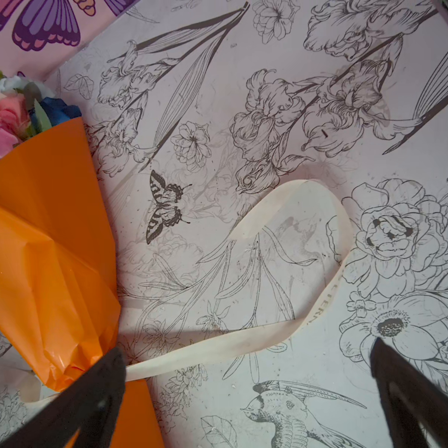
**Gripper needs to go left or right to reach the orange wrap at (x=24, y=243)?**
Left, as far as I can tell.

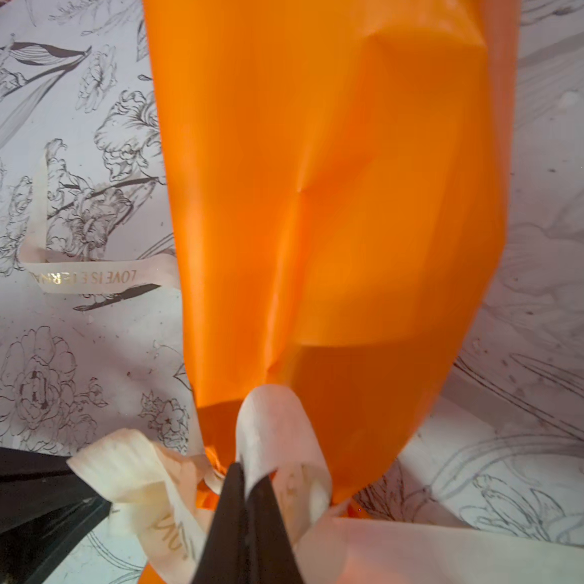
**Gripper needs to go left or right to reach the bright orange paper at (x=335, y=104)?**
Right, as far as I can tell.

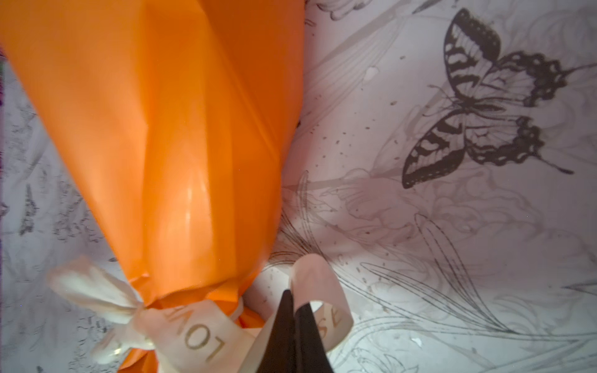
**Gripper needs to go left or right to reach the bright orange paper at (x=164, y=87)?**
Left, as far as I can tell.

